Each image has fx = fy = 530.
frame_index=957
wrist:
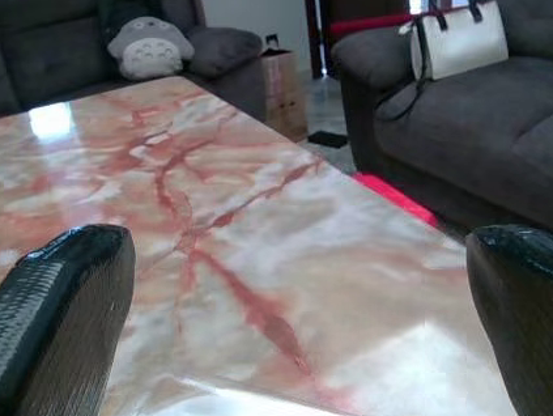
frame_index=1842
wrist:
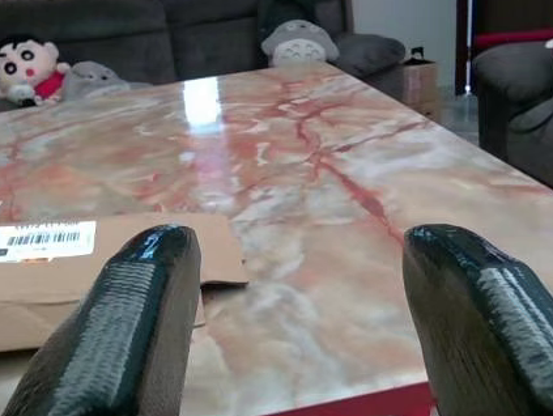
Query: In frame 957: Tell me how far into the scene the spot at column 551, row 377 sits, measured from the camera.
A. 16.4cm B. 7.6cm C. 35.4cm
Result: B
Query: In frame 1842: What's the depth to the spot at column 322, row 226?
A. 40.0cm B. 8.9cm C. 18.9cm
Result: A
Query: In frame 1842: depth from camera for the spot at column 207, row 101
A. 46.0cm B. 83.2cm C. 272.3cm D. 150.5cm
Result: B
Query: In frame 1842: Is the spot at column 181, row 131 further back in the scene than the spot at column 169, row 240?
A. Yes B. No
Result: A
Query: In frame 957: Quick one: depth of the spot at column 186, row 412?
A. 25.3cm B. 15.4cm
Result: A
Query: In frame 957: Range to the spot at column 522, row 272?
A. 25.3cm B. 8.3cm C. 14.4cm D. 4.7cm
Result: B
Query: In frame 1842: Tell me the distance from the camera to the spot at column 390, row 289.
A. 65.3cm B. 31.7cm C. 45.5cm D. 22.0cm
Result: B
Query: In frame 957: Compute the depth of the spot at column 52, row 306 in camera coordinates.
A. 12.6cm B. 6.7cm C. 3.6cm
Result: B
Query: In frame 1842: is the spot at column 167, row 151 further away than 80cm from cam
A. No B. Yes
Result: A
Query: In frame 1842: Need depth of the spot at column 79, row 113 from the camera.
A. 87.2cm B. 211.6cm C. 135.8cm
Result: A
